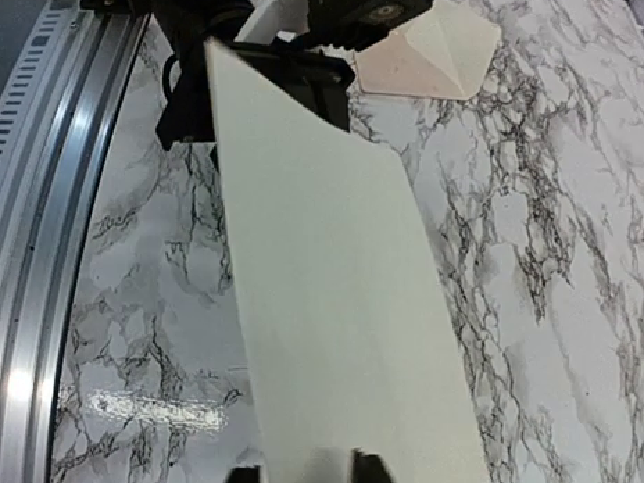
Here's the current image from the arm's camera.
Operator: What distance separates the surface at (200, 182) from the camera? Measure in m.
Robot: 0.378 m from the camera.
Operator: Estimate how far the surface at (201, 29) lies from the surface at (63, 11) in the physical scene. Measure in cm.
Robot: That's roughly 31.1 cm.
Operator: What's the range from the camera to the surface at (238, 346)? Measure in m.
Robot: Approximately 0.338 m.
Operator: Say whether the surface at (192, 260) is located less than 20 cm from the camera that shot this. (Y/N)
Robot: N.
